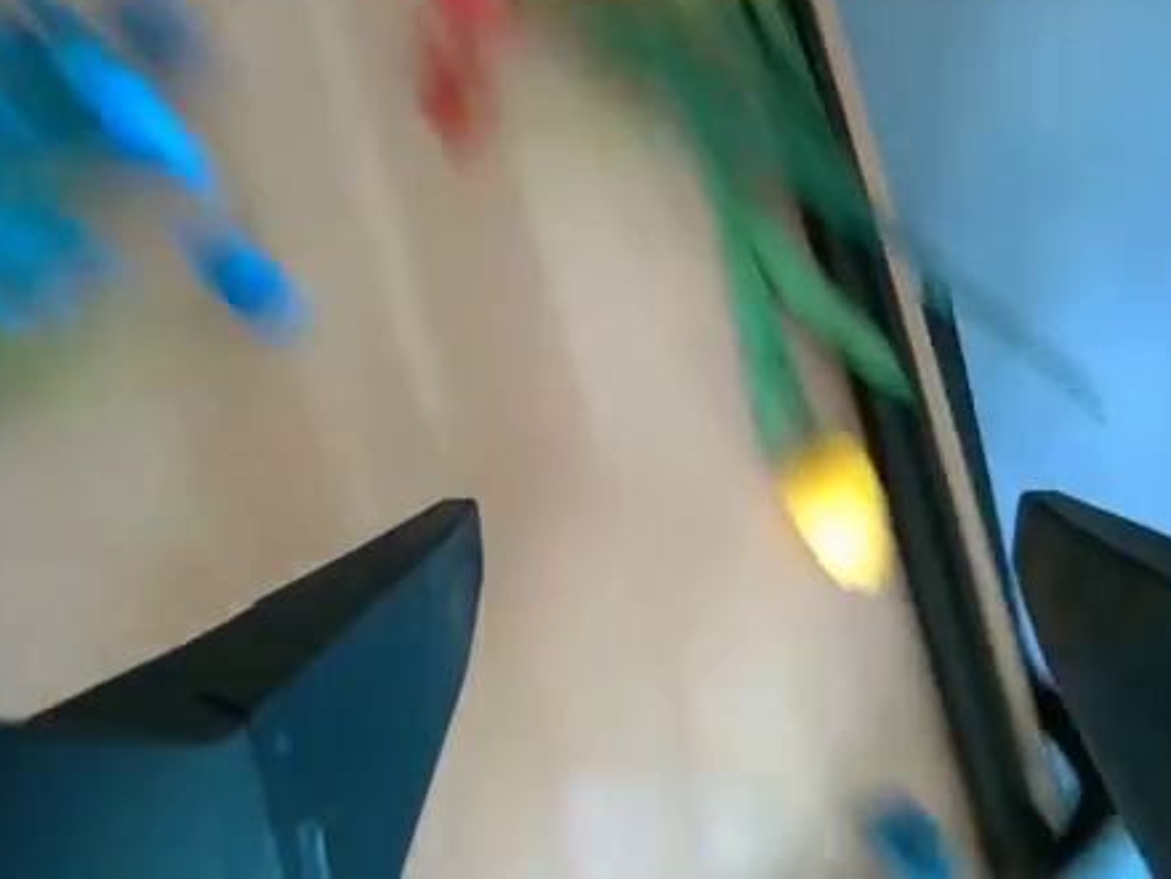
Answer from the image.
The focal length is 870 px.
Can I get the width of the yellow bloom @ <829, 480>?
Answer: about 3.2 centimeters
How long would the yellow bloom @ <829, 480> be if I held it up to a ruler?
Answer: about 6.0 centimeters
